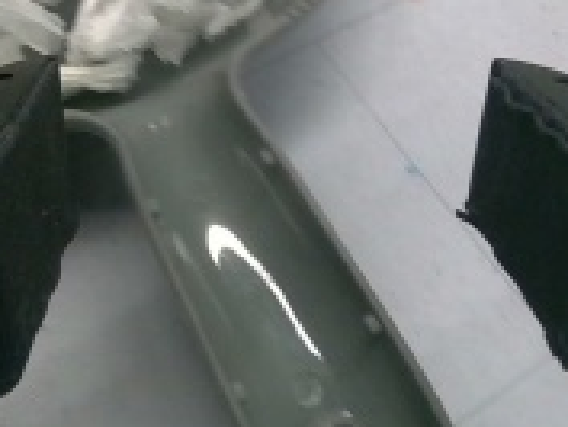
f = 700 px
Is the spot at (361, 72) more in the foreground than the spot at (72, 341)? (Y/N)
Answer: N
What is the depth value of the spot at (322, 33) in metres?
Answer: 0.178 metres
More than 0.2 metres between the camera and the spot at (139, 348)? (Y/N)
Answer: N
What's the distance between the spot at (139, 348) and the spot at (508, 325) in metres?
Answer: 0.077 metres
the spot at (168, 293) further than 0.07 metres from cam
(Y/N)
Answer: Y
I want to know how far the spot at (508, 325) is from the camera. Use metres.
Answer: 0.152 metres
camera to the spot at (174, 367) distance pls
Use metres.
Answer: 0.141 metres
